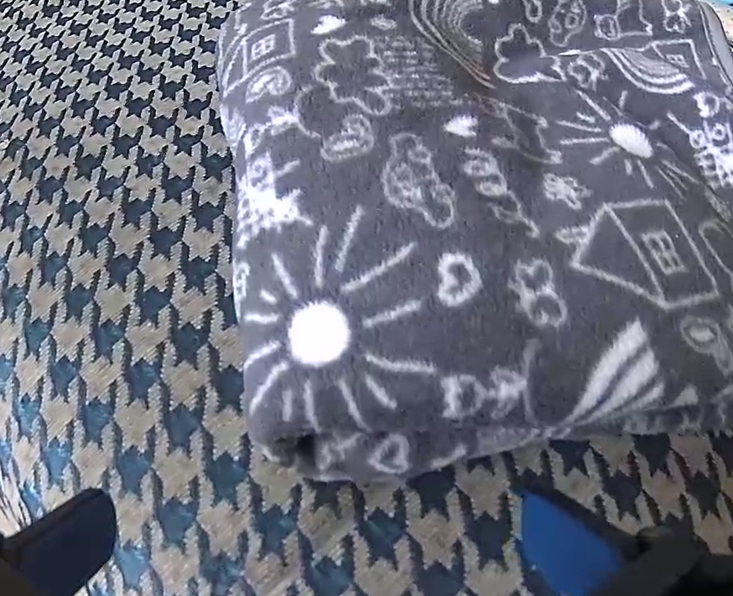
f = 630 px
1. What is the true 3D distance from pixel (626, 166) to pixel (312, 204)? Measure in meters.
Approximately 0.107 meters
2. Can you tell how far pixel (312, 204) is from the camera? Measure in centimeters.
Approximately 17.7 centimeters
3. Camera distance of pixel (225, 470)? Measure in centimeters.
Approximately 19.1 centimeters
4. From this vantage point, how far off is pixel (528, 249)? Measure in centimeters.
Approximately 16.7 centimeters
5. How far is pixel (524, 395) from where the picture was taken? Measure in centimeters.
Approximately 14.8 centimeters
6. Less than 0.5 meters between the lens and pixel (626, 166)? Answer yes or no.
Yes
